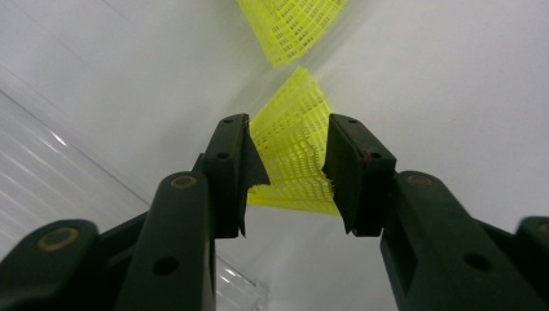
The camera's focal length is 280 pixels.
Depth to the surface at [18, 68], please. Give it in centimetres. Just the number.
14.0
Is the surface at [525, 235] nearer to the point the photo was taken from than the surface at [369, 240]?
Yep
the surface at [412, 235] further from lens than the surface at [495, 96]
Nope
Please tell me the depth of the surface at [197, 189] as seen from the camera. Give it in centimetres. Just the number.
7.3
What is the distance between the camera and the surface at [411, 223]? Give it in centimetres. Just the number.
6.6
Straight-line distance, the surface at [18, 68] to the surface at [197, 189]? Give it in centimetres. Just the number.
13.7
